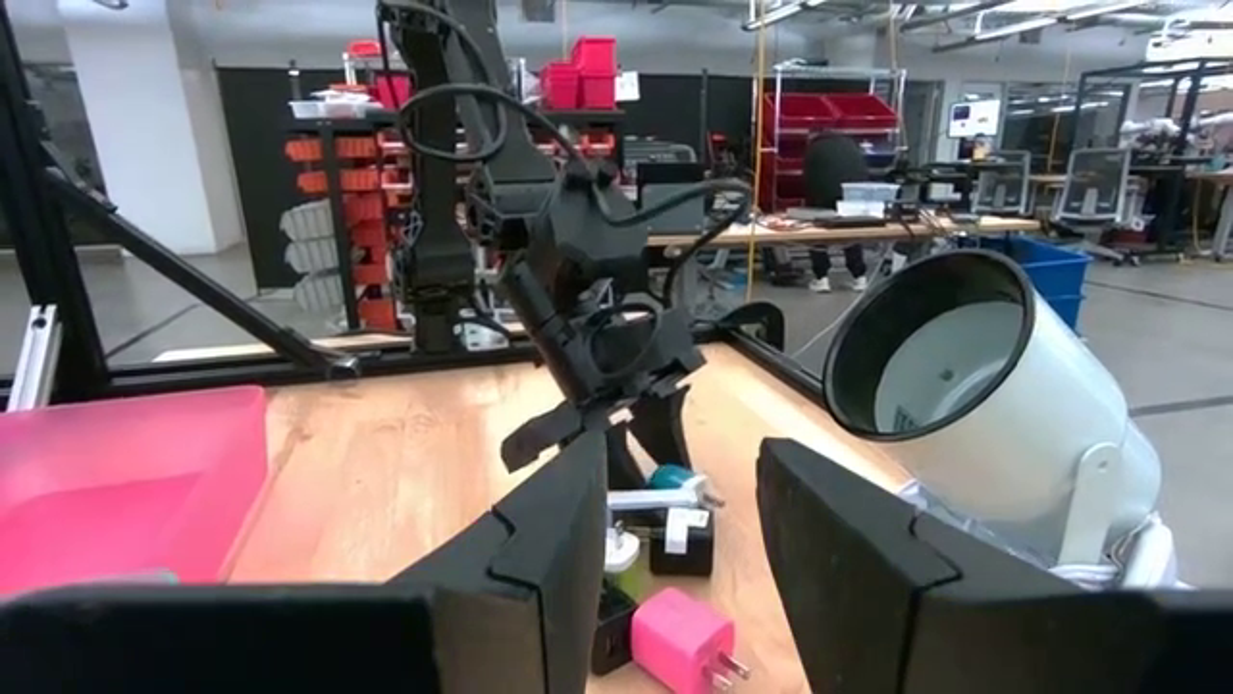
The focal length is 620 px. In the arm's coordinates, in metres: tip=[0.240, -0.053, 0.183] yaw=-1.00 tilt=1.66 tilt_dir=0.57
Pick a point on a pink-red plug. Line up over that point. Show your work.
Pink-red plug: pixel (682, 637)
Where the gripper would land: below the image
Offset right in the image ≈ 0.015 m
Offset up in the image ≈ 0.138 m
Image right, in the arm's axes = (cos(yaw), sin(yaw)) = (cos(-1.00), sin(-1.00)) = (0.540, -0.841)
Image up, in the arm's axes = (-sin(yaw), cos(yaw)) = (0.841, 0.540)
Move = offset right × image right + offset up × image up = 0.015 × (0.540, -0.841) + 0.138 × (0.841, 0.540) = (0.124, 0.062) m
New position = tip + move = (0.240, -0.053) + (0.124, 0.062) = (0.364, 0.009) m
Length of the move = √(0.124² + 0.062²) = 0.139 m
Lined up already (within 0.02 m)? 0.139 ≥ 0.02, so no
